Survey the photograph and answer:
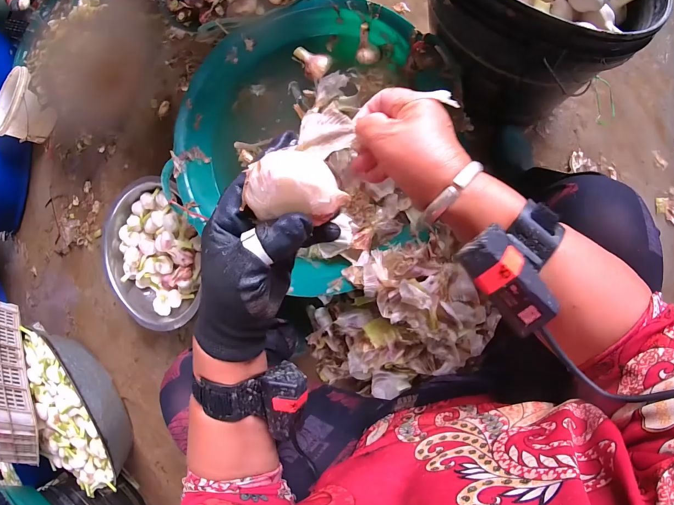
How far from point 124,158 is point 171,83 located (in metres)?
0.269

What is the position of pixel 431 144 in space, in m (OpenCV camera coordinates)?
(0.062, -0.072, 0.211)

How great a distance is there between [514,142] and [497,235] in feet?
1.612

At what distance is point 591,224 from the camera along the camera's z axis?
0.214 metres

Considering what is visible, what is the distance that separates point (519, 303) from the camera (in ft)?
0.569

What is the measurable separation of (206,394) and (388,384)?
477 mm

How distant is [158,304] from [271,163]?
701 mm

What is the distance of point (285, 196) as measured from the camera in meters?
0.212

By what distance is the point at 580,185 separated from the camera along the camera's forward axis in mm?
252

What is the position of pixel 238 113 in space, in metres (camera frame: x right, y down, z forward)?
(-0.221, -0.292, 0.663)

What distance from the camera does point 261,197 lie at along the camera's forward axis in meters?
0.215

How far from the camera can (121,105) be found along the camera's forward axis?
83.0 centimetres

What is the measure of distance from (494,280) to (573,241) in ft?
0.260

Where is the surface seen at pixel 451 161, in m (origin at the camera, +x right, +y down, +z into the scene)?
(0.077, -0.061, 0.213)

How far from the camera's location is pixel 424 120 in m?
0.217

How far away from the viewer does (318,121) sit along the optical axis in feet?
0.837

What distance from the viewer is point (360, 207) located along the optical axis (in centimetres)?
59.6
